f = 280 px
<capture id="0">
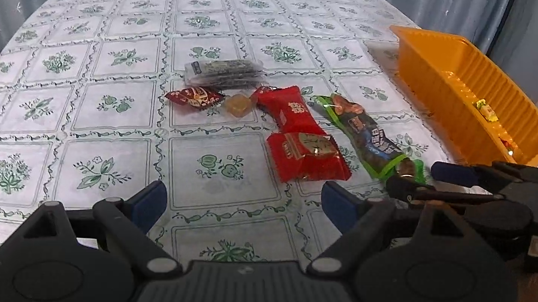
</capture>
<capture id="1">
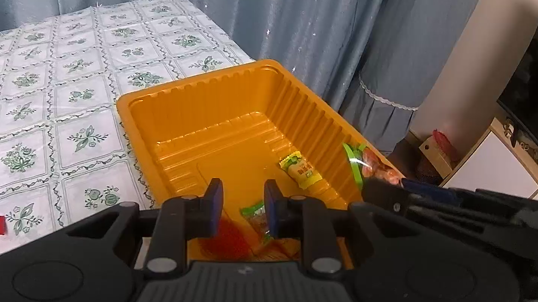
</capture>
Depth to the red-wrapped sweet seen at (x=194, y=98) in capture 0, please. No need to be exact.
0.27 m.
